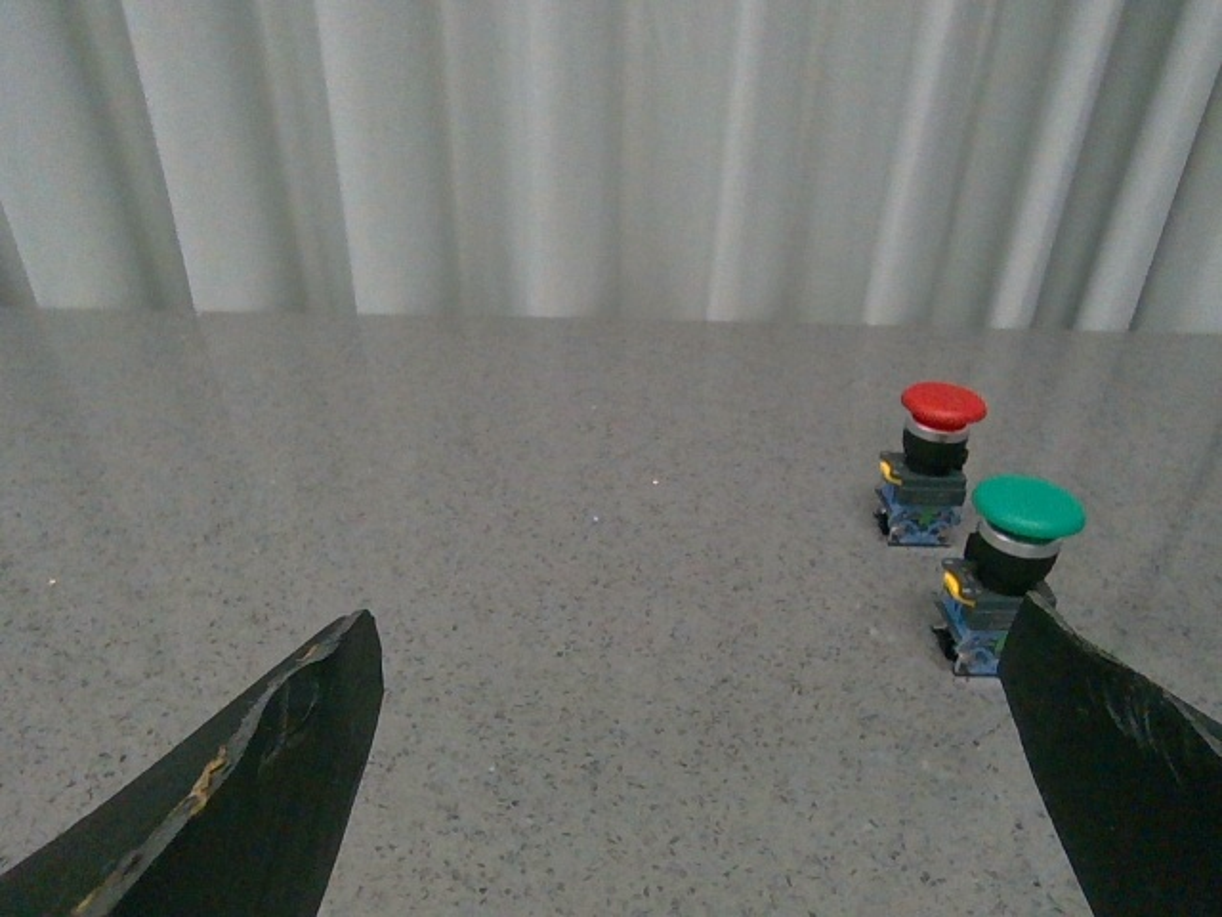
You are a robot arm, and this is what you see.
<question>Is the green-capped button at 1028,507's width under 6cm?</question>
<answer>Yes.</answer>
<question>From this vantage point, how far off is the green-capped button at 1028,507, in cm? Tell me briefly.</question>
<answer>The distance between the lens and the green-capped button at 1028,507 is 27.1cm.</answer>
